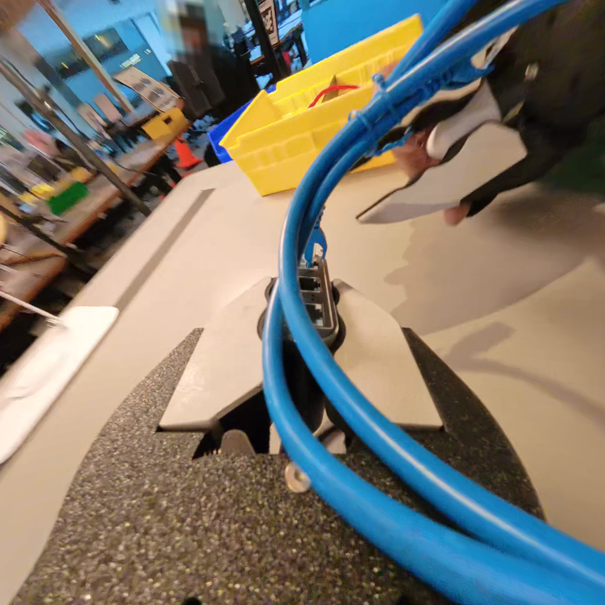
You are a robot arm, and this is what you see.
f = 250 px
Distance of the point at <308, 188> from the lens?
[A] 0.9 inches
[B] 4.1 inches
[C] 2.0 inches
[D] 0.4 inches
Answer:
B
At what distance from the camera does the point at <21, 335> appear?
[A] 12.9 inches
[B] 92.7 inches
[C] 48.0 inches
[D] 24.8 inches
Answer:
C
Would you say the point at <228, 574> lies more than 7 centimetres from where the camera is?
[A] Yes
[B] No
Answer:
B
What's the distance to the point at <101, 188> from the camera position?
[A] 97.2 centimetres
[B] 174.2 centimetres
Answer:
B
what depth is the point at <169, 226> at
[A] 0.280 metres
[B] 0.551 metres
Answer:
B
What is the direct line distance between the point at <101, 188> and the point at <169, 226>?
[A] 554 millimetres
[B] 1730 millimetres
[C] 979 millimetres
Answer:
B
